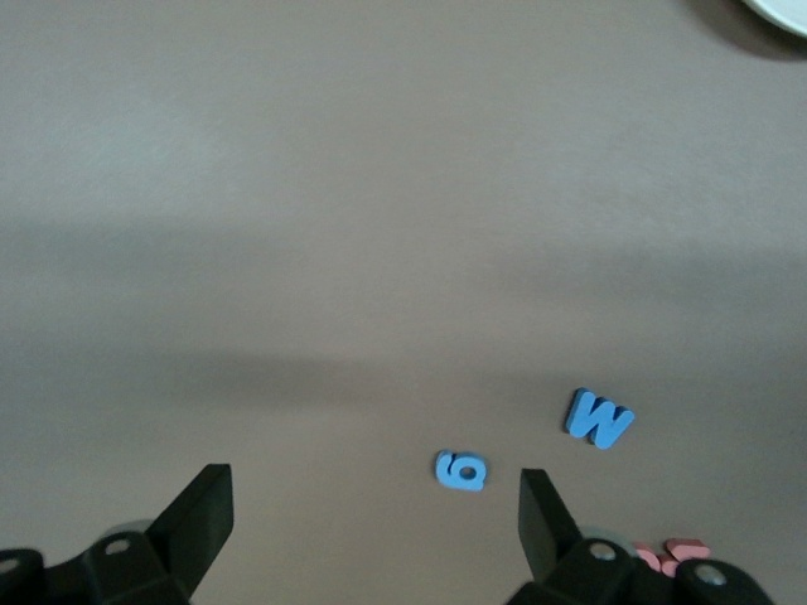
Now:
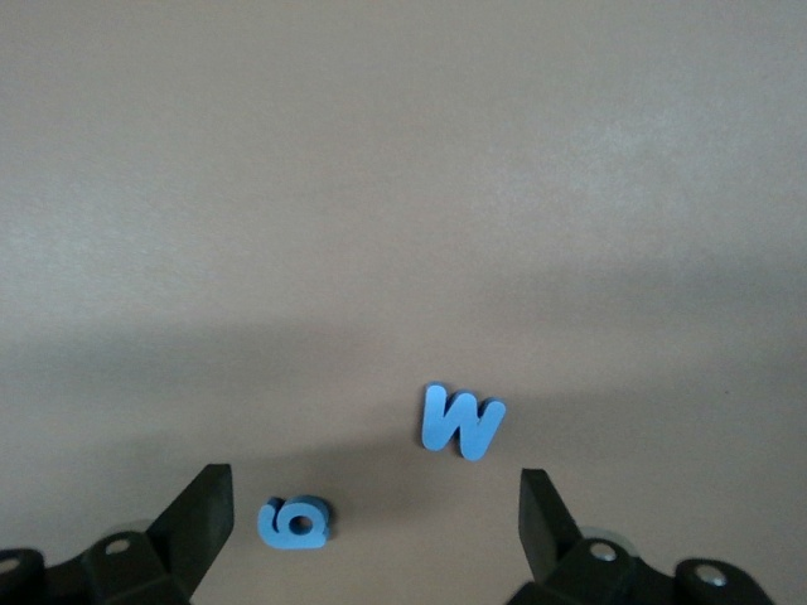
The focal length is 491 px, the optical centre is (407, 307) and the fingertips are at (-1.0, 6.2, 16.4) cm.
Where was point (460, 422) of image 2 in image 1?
[599, 421]
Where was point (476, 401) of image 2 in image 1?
[614, 407]
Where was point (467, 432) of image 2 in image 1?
[602, 429]
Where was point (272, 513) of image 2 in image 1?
[448, 462]
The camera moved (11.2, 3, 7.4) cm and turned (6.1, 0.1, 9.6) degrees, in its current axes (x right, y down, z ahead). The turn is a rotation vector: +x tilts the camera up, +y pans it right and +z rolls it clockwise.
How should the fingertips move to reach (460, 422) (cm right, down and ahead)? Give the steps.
In image 1: (599, 421)
Lens distortion: small
With the camera's turn undone = (599, 421) rotated by (-6.1, -0.1, -9.6) degrees = (624, 442)
Parallax in x = 624 − 460 = 164 px
Pixels from centre = 624 − 407 = 217 px
Depth = (focal length × move right − pixels from centre × move ahead) ÷ parallax = (491 × 11.2 − 217 × 7.4) ÷ 164 = (5499.2 − 1605.8) ÷ 164 = 3893.4 ÷ 164 = 23.7 cm
Right of the camera = (x − centre x) × depth ÷ focal length = (460 − 407) × 23.7 ÷ 491 = 2.6 cm
Down from the camera = (y − centre y) × depth ÷ focal length = (422 − 307) × 23.7 ÷ 491 = 5.6 cm
From the fingertips = (right, down, depth) − fingertips = (2.6, 5.6, 23.7) − (-1.0, 6.2, 16.4) = (3.6, -0.6, 7.3) cm
If I closed now, would that point be between the fingertips? no
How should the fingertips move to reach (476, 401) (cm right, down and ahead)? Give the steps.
In image 1: (614, 407)
Lens distortion: small
With the camera's turn undone = (614, 407) rotated by (-6.1, -0.1, -9.6) degrees = (636, 425)
Parallax in x = 636 − 476 = 160 px
Pixels from centre = 636 − 407 = 229 px
Depth = (focal length × move right − pixels from centre × move ahead) ÷ parallax = (491 × 11.2 − 229 × 7.4) ÷ 160 = (5499.2 − 1694.6) ÷ 160 = 3804.6 ÷ 160 = 23.8 cm
Right of the camera = (x − centre x) × depth ÷ focal length = (476 − 407) × 23.8 ÷ 491 = 3.3 cm
Down from the camera = (y − centre y) × depth ÷ focal length = (401 − 307) × 23.8 ÷ 491 = 4.6 cm
From the fingertips = (right, down, depth) − fingertips = (3.3, 4.6, 23.8) − (-1.0, 6.2, 16.4) = (4.3, -1.6, 7.4) cm
If I closed now, would that point be between the fingertips? no
